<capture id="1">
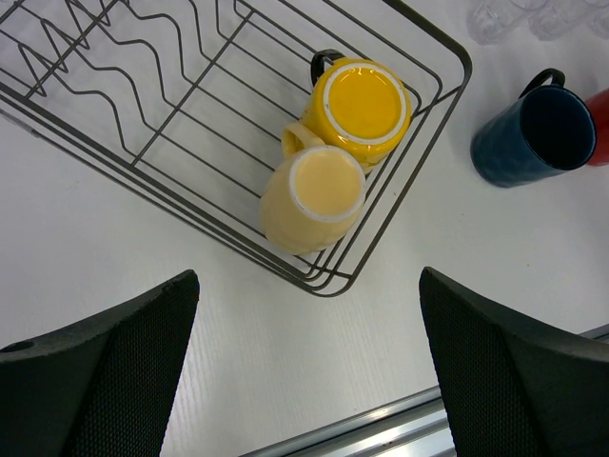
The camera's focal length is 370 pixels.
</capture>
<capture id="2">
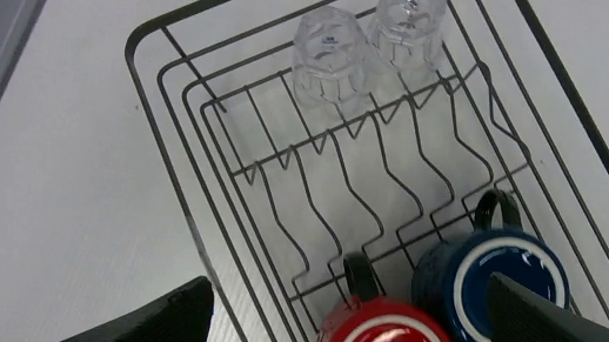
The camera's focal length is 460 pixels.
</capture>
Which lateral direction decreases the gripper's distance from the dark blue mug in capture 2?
right
